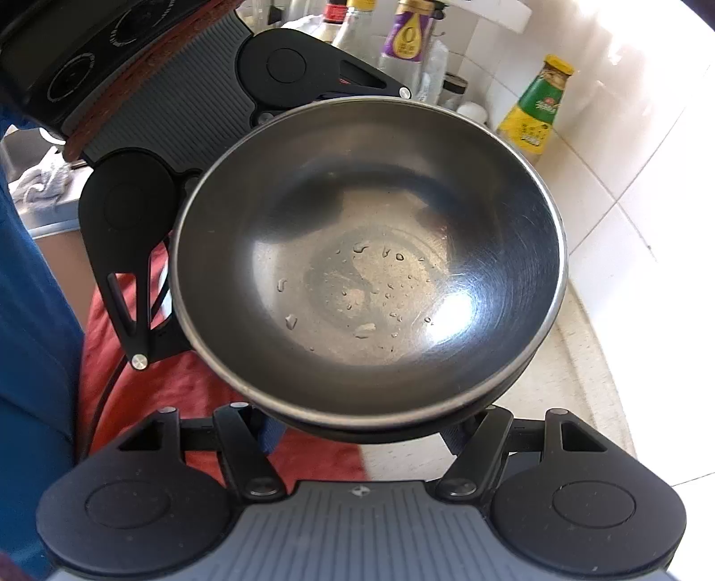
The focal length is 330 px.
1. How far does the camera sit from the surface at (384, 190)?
11.7 cm.
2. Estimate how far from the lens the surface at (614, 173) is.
29.2 cm.
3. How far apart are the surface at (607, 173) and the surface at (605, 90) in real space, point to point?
11.4 cm.
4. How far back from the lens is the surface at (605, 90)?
26.3 cm.
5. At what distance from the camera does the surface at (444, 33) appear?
46.8 cm.
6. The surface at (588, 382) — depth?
34.6 cm.
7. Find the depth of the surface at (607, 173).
30.3 cm.
